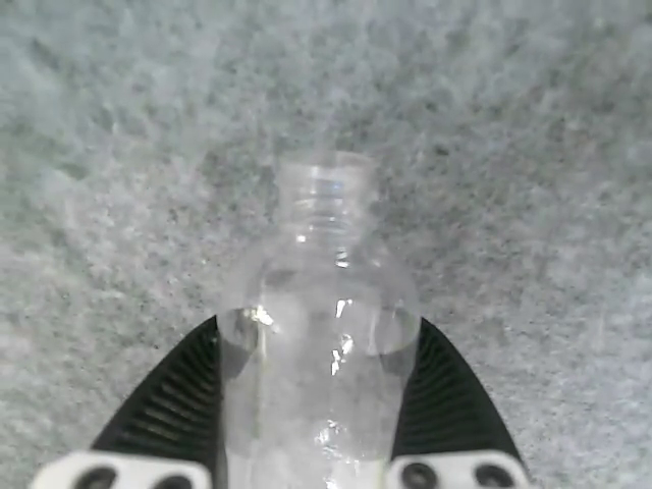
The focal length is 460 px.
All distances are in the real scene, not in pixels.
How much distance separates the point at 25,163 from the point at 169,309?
52 mm

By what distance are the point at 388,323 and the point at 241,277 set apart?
3.9 centimetres

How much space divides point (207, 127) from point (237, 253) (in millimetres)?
32

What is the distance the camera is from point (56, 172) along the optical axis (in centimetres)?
11.6

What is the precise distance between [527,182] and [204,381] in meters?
0.085

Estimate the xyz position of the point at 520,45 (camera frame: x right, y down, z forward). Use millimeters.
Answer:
(37, -41, 93)

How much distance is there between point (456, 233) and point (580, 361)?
5.4 centimetres

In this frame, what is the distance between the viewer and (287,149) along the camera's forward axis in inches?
4.24

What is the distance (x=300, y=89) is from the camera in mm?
101

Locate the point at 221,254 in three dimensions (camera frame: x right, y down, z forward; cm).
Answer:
(-3.0, 0.2, 12.2)

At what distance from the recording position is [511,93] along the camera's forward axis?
0.098m

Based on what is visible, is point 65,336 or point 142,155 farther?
point 65,336

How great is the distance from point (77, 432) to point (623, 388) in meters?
0.177

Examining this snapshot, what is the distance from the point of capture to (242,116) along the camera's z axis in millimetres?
105

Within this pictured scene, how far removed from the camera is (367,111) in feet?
0.335

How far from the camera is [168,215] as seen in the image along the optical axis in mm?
119

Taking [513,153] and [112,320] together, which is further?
[112,320]

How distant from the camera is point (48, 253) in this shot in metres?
0.127

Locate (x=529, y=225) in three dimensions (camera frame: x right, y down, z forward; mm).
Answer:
(47, -5, 111)

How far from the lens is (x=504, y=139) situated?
0.336ft

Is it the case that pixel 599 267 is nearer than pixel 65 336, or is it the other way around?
pixel 599 267
